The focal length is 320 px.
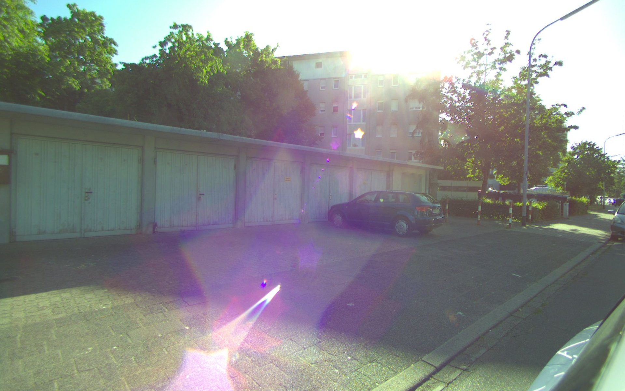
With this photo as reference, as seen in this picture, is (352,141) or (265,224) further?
(352,141)

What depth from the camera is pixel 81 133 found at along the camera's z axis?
7663 millimetres

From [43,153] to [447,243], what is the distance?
10089 mm

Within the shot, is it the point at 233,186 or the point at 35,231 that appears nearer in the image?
the point at 35,231

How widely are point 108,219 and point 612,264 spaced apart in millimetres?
11872

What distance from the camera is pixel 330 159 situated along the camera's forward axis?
1330 centimetres

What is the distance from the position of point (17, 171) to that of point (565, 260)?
12349mm

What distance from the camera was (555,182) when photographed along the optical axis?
4004cm

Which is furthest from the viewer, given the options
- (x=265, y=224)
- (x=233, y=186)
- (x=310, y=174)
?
(x=310, y=174)

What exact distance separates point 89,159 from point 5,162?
5.06 ft

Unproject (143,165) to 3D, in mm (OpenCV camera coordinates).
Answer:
(-4411, -687, 8629)

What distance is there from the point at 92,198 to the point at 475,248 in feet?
31.4

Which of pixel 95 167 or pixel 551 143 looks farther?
pixel 551 143

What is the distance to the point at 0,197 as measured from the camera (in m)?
6.71

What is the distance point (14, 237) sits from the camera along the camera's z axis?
22.9 ft

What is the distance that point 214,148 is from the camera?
9.89 m

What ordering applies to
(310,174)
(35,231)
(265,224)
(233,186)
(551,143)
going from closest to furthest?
(35,231) < (233,186) < (265,224) < (310,174) < (551,143)

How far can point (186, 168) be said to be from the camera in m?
9.45

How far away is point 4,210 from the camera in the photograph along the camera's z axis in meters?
6.75

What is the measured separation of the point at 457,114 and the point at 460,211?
740cm

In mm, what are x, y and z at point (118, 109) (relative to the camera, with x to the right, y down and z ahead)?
(-9616, -4003, 16407)

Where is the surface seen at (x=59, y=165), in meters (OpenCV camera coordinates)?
(-5.78, -0.59, 7.50)

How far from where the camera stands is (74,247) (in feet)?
22.3
